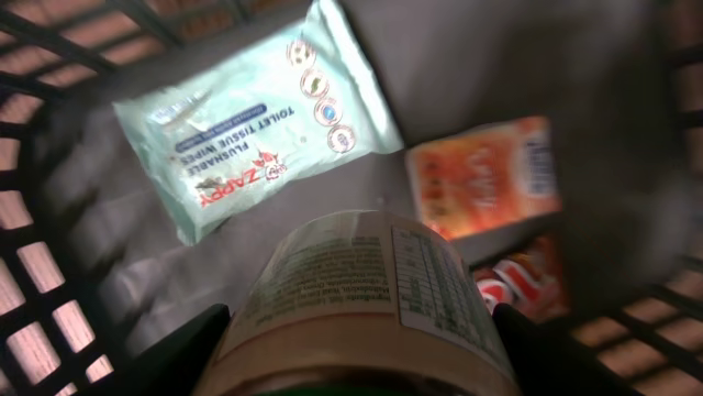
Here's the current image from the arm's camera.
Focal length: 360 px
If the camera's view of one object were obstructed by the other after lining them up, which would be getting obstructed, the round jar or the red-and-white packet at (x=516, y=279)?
The red-and-white packet.

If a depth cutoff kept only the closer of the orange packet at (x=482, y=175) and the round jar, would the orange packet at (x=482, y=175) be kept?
No.

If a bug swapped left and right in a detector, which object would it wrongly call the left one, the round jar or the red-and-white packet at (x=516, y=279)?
The red-and-white packet.

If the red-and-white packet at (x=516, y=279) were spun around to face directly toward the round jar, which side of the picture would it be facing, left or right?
Left.

